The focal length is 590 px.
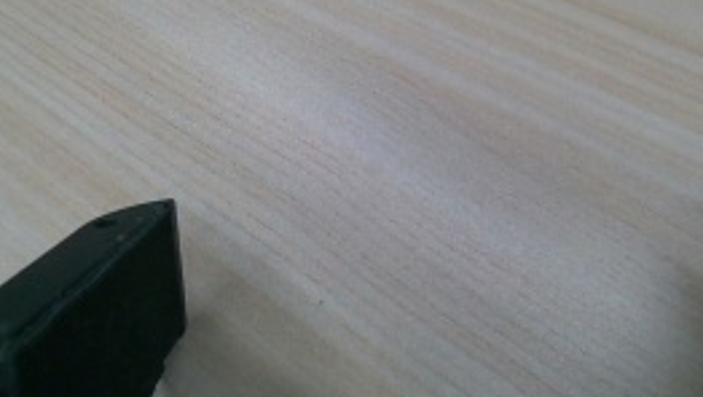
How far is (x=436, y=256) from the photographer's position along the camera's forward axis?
4.09 inches

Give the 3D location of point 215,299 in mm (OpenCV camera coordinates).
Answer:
(-23, 17, 104)

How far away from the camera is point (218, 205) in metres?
0.111

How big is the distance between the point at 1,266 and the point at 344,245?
61 mm

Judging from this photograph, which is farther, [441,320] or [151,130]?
[151,130]

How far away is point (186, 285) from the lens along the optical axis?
10.6cm

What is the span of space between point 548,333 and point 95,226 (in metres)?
0.071

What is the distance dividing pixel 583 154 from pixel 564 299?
30mm

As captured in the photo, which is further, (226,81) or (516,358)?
(226,81)

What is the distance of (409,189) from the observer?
110 millimetres

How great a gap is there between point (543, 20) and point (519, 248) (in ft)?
0.179

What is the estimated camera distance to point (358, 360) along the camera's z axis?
0.098 meters

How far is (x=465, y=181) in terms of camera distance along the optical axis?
11.0 centimetres

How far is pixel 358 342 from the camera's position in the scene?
99 millimetres

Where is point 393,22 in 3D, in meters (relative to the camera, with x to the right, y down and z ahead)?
(0.009, -0.039, 0.127)

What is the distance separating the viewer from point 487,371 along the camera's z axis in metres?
0.095

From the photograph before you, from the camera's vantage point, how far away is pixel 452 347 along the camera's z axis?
0.097 m

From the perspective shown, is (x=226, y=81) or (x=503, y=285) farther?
(x=226, y=81)

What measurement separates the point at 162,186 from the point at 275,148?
22 millimetres

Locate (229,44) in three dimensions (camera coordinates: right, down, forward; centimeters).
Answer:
(-2.6, -3.3, 12.8)

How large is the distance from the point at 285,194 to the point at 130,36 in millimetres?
54
